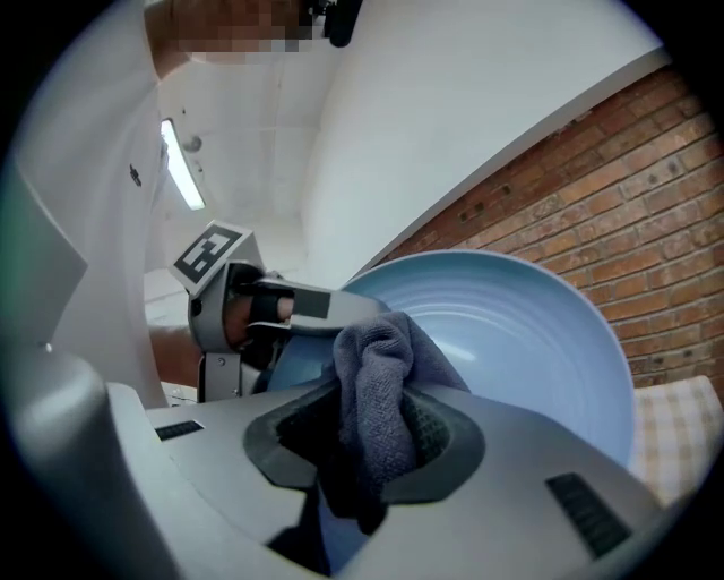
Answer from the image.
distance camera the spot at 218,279 0.100 metres
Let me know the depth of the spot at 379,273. 0.139 metres
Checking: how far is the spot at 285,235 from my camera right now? 2.709 metres
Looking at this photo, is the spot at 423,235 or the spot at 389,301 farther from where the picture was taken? the spot at 423,235
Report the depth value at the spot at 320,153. 1.451 metres
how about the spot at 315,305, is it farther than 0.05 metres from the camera yes
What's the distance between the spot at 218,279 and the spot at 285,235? 3.031 metres
